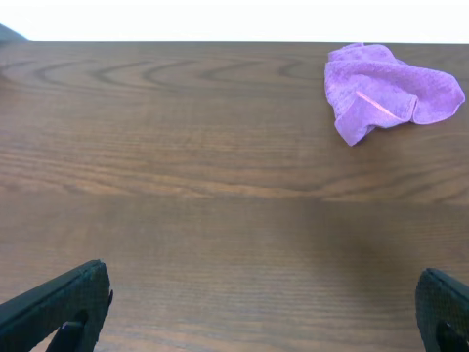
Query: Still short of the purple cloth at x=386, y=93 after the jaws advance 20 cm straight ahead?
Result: yes
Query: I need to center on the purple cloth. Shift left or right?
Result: right
